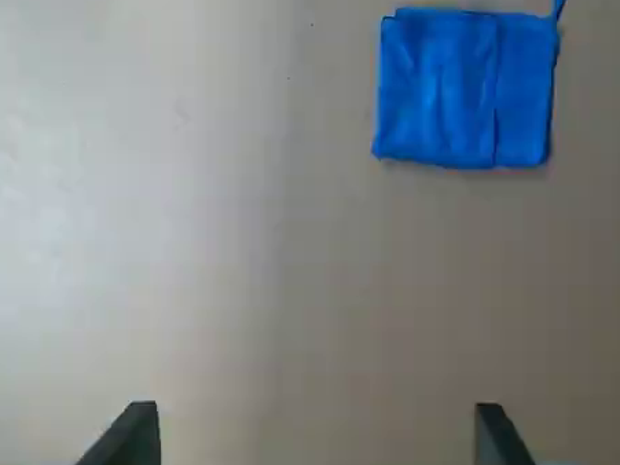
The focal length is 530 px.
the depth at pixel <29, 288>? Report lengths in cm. 61.3 centimeters
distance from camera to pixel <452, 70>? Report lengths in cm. 49.8 centimeters
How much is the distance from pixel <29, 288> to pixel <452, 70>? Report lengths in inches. 20.1 inches
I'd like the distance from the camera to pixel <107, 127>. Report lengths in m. 0.559 meters
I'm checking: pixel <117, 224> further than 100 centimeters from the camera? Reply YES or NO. NO
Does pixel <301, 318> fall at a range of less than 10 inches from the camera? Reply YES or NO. NO
